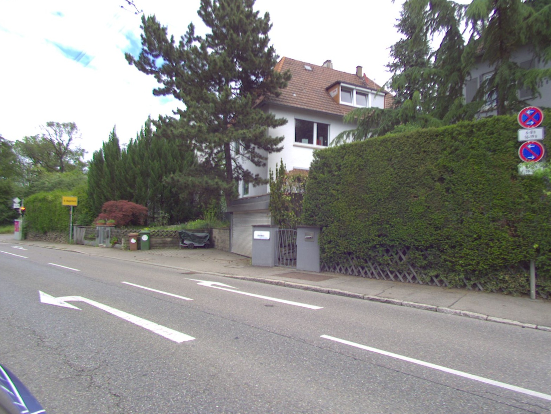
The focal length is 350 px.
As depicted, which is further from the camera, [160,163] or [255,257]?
[160,163]

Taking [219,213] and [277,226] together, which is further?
[219,213]

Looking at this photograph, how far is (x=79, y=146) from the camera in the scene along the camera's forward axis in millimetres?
81104

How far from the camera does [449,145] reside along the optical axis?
25.1 feet

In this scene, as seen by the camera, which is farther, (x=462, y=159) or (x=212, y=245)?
(x=212, y=245)

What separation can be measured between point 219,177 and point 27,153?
84082 millimetres

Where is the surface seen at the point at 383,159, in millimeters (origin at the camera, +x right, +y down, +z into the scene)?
(2729, -1161, 8763)

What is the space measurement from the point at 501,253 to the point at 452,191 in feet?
5.45

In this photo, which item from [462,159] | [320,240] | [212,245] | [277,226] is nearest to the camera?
[462,159]

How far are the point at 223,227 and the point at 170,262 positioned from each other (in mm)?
7408

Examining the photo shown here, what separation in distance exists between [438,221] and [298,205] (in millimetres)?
5649

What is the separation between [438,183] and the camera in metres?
7.68

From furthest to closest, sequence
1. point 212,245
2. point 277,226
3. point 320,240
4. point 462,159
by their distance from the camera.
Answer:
point 212,245 > point 277,226 > point 320,240 > point 462,159

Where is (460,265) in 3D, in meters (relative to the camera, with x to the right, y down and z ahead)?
(4.03, 1.23, 7.47)

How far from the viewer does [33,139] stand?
3051 inches

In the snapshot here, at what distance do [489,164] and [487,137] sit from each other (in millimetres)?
576

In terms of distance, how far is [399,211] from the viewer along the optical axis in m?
8.32

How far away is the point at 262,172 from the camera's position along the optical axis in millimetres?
19039

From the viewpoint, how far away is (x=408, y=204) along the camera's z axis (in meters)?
8.14

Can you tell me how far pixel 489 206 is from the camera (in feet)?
22.9

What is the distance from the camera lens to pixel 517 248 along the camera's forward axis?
6.76m

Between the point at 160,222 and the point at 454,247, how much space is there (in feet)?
58.0

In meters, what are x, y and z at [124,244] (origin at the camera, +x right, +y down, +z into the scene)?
(-8.30, 2.01, 19.57)
